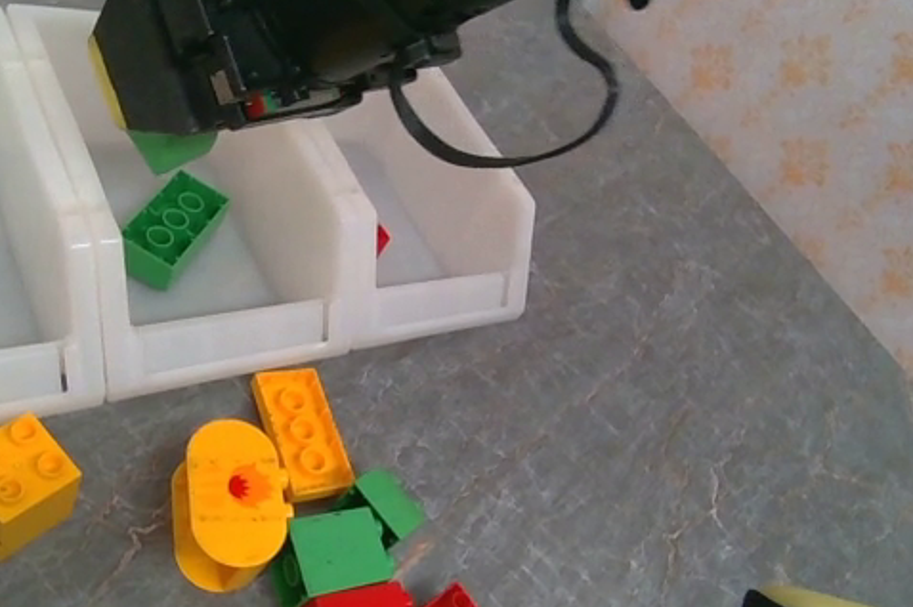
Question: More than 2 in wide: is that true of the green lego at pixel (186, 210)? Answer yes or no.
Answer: No

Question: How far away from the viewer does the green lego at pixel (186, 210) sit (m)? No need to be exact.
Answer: ~0.38 m

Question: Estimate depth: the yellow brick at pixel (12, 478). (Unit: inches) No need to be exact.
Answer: ~10 in

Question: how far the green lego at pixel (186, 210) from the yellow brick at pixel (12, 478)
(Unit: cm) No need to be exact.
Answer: ~17 cm

